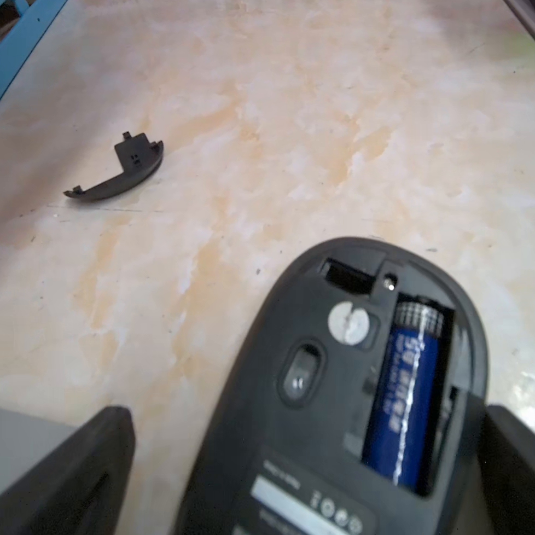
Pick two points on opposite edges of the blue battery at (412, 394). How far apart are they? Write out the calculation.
Real span ≈ 1.2 cm
Edge pixels: (378, 386), (431, 399)
Apparent span = √((431 - 378)² + (399 - 386)²) = 55 px
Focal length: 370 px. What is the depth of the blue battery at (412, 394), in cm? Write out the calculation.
Distance from the camera = focal length × real span / apparent span = 370 × 1.2 / 55 = 8.1 cm
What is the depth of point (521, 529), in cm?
8.0
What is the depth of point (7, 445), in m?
0.11
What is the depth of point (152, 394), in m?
0.12
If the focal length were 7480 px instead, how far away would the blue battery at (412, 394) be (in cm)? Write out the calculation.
Distance from the camera = focal length × real span / apparent span = 7480 × 1.2 / 55 = 163.2 cm
